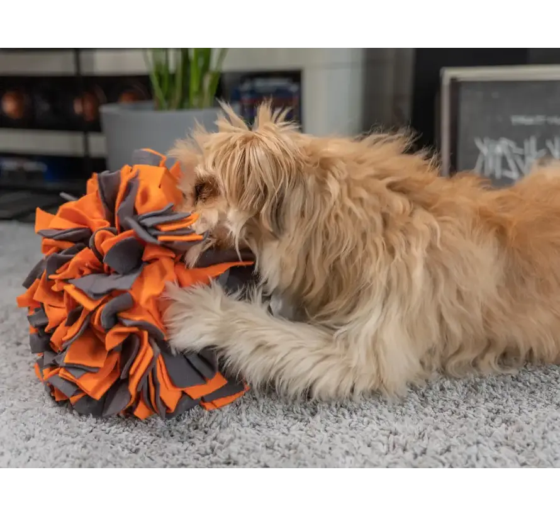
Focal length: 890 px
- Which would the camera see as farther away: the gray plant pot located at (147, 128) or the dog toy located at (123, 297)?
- That would be the gray plant pot.
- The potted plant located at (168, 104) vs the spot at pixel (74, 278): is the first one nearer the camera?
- No.
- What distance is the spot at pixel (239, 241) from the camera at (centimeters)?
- Roughly 90.8 cm.
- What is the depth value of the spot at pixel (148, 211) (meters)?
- Roughly 0.883 m from the viewpoint.
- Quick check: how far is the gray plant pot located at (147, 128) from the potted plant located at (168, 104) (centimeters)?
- My estimate is 9.1 cm.
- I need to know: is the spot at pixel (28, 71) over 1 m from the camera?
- Yes.
